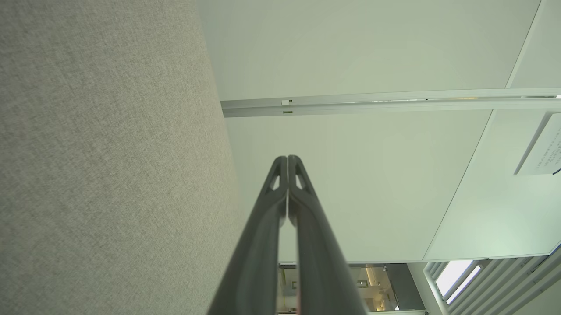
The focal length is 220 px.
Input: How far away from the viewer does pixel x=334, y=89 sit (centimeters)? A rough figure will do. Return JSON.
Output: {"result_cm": 70}
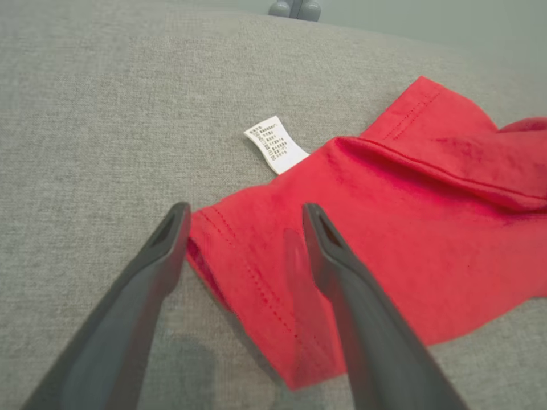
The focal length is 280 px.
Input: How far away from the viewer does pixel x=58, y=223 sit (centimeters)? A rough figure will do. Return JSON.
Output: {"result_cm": 11}
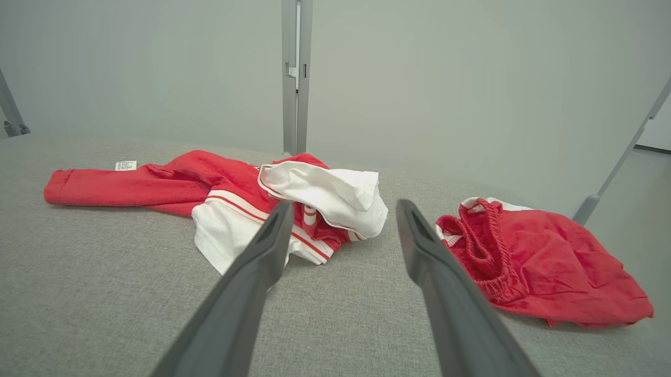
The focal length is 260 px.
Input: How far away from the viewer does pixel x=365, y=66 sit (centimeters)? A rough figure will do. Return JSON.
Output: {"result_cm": 70}
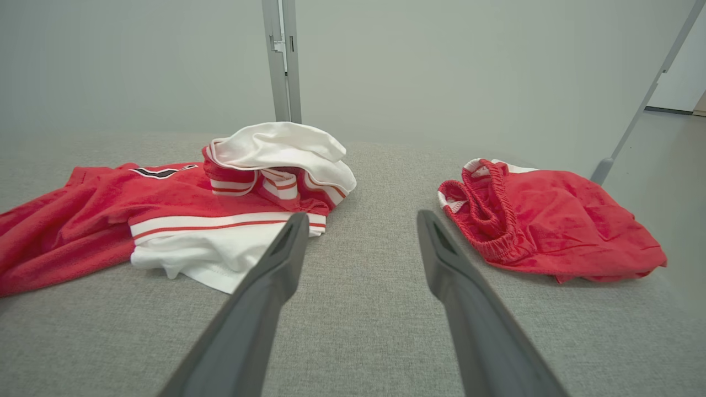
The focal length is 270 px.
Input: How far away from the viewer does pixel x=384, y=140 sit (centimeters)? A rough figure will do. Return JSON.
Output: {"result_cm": 80}
